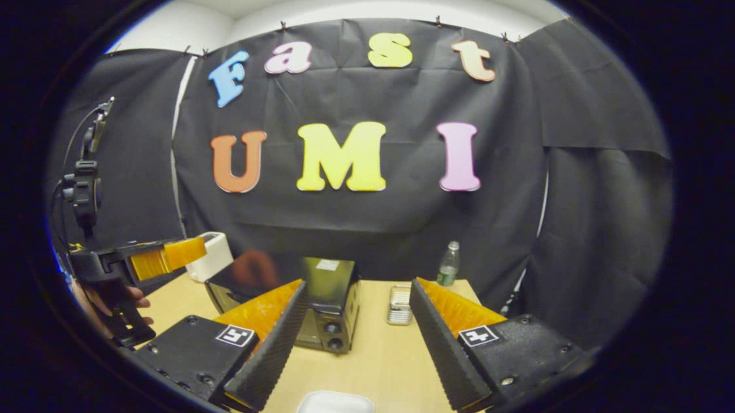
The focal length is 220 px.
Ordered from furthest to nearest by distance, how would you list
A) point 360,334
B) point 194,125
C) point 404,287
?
point 194,125
point 404,287
point 360,334

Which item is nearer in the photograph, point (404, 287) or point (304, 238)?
point (404, 287)

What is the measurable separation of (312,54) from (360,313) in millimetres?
1213

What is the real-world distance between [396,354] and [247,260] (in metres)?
0.49

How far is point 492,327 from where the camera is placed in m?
0.07

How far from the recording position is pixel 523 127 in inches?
27.64

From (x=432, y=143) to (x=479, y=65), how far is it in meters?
0.57

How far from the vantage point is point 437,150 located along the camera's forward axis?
77.0 centimetres

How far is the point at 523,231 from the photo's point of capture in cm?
77.8

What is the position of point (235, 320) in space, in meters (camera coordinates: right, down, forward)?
(-0.067, 0.068, 0.077)

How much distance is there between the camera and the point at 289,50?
2.284 ft

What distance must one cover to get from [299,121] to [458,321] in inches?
35.92

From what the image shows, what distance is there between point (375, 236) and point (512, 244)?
0.65 m

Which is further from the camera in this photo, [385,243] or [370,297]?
[385,243]

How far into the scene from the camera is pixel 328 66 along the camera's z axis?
730 millimetres

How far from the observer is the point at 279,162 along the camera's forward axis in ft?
2.67

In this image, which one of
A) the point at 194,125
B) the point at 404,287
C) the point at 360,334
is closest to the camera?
the point at 360,334

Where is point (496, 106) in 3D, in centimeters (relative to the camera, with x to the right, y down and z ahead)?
(58.2, -49.5, 69.9)

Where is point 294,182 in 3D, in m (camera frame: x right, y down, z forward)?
(-0.303, -0.111, 0.834)

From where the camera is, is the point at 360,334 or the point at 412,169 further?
the point at 412,169

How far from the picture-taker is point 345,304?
14.97 inches

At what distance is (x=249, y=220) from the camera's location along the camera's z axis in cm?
84.3

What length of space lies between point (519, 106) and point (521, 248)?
775 mm
